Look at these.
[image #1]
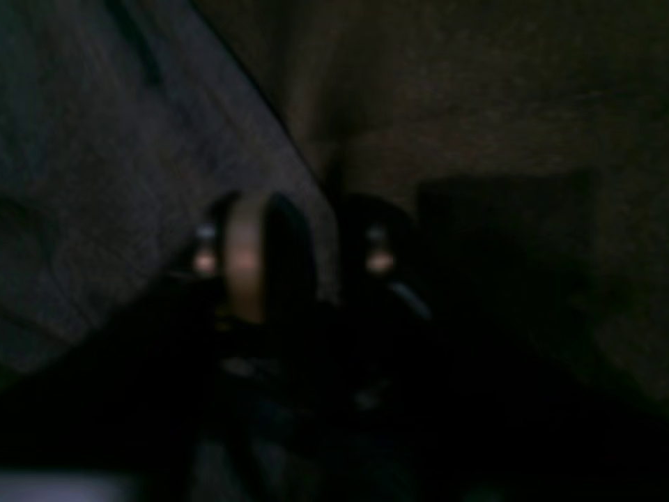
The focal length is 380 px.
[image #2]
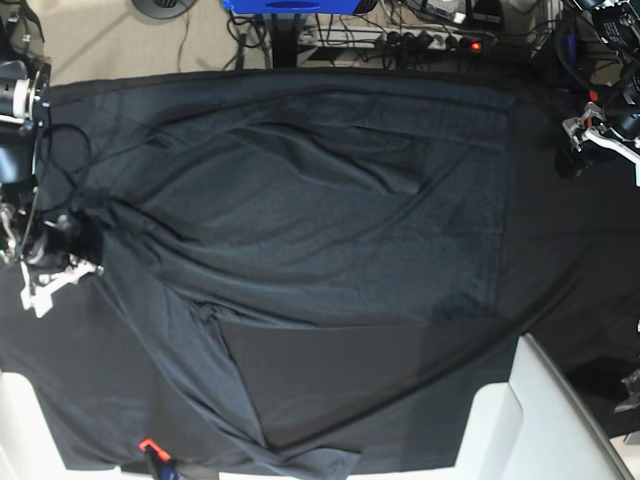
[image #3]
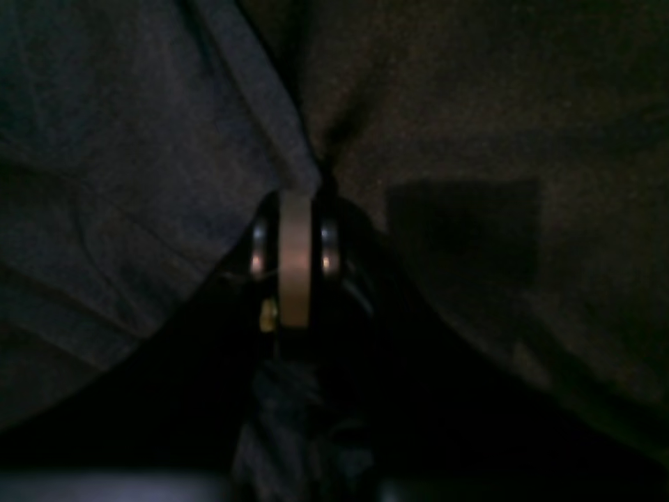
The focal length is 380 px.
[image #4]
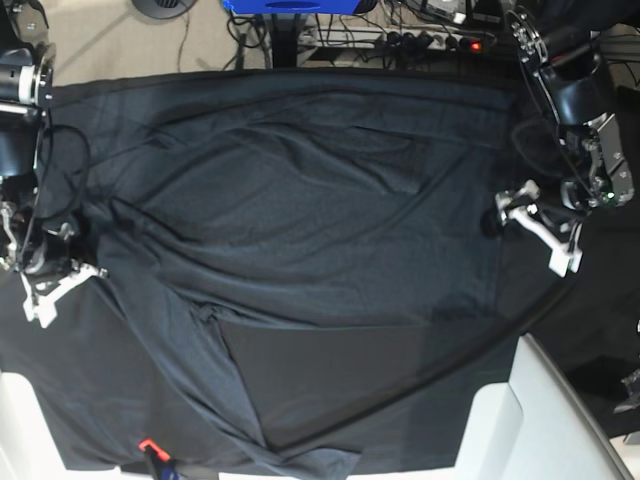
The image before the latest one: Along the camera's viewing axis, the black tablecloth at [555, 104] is 11 cm out.
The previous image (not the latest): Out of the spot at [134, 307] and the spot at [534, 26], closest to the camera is the spot at [534, 26].
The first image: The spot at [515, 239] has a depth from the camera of 10 cm.
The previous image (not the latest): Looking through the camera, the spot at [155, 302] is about 15 cm away.
